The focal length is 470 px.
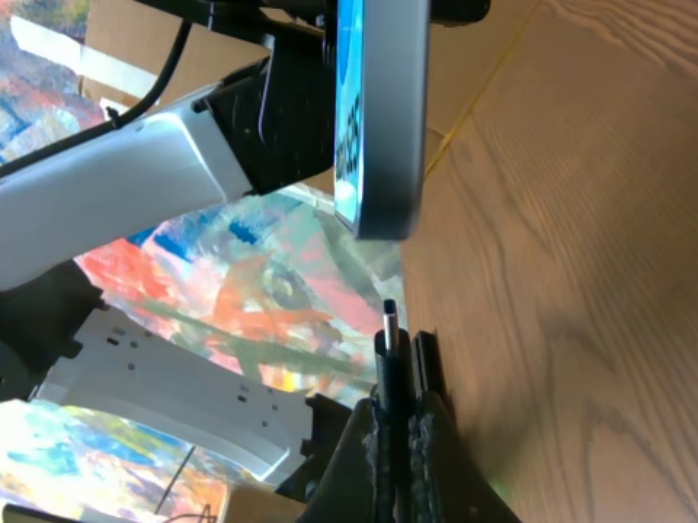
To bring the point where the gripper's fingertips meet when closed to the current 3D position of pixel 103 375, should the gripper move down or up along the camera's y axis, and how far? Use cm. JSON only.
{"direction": "down", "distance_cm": 4.5}

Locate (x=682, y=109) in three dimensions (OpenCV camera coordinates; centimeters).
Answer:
(26.4, -12.0, 35.0)

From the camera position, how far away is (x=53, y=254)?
278 mm

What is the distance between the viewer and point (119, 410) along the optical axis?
344 millimetres

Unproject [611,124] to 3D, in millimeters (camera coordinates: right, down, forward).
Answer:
(249, -130, 426)

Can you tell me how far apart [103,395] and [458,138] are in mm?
650

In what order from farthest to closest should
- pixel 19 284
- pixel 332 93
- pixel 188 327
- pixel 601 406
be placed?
pixel 188 327 > pixel 601 406 > pixel 19 284 > pixel 332 93

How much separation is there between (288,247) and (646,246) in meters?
0.748

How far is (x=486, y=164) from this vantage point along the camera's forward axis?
2.136 ft

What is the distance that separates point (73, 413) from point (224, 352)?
21.60 inches

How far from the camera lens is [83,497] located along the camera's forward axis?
5.404 ft

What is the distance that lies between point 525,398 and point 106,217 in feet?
1.143

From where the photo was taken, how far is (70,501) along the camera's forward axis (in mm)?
1660

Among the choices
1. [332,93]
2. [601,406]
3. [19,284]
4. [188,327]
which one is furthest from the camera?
[188,327]

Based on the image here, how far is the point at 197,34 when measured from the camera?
0.728m

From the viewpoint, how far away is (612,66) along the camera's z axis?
1.497 ft

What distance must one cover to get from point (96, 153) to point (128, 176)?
0.059ft

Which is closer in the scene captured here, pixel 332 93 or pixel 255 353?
pixel 332 93

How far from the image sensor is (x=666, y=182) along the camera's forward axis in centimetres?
34.0

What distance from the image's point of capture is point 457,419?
49.2 cm

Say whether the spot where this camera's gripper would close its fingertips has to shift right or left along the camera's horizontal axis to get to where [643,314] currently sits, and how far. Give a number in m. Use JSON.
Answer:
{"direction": "right", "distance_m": 0.202}

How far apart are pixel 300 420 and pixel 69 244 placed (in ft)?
0.733

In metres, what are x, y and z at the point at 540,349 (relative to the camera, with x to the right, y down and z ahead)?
(0.171, 0.078, 0.409)

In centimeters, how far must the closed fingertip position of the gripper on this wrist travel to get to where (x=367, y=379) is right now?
115.9

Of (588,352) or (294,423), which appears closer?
(588,352)

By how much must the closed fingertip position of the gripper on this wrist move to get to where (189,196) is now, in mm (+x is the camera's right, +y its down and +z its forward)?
(-92, -69, 165)

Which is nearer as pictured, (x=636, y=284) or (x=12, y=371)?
(x=12, y=371)
